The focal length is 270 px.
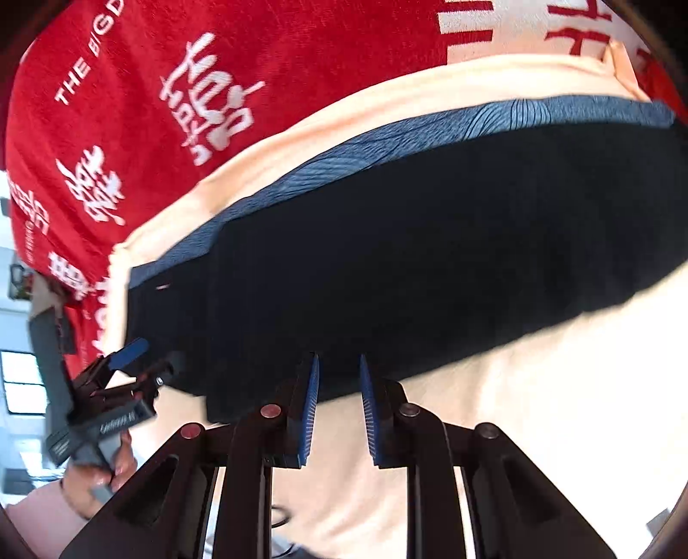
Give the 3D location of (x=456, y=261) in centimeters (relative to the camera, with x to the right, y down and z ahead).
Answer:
(6.9, -1.9, 14.4)

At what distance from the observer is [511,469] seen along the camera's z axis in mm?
48

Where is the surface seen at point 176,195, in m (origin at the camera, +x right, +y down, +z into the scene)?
(-0.267, -0.161, 0.355)

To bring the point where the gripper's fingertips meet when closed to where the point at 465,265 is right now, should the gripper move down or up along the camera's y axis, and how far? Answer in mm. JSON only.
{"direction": "up", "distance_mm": 52}

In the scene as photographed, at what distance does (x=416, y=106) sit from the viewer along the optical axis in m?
0.188

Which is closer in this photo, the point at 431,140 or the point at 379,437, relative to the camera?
the point at 379,437

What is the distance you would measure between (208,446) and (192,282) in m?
0.271

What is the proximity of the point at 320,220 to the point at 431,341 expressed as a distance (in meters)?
0.120

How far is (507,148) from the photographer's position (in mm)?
137

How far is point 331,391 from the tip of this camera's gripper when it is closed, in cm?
5.4

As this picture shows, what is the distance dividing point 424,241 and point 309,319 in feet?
0.309

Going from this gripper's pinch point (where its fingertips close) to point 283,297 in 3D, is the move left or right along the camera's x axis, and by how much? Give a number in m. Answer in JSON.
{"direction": "left", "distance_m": 0.044}

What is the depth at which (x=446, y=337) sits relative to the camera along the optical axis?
0.464ft

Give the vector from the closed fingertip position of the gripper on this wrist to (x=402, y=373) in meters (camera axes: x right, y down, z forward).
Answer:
(0.037, 0.012, 0.021)

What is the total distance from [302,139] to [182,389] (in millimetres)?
327

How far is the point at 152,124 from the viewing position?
0.778 feet

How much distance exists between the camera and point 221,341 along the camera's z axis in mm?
236

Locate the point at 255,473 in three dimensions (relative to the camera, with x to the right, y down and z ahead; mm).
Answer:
(-20, 43, 51)

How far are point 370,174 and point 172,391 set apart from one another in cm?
36.1

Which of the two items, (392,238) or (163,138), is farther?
(163,138)

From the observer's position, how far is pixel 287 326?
0.643ft

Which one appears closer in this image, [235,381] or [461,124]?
[461,124]

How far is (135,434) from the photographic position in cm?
34.9

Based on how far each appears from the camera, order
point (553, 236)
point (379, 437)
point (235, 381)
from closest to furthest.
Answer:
point (379, 437), point (553, 236), point (235, 381)

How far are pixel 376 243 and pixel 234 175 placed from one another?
22.5 centimetres

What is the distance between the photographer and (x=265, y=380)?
0.649ft

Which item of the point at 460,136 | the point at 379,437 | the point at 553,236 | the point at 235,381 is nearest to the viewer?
the point at 379,437
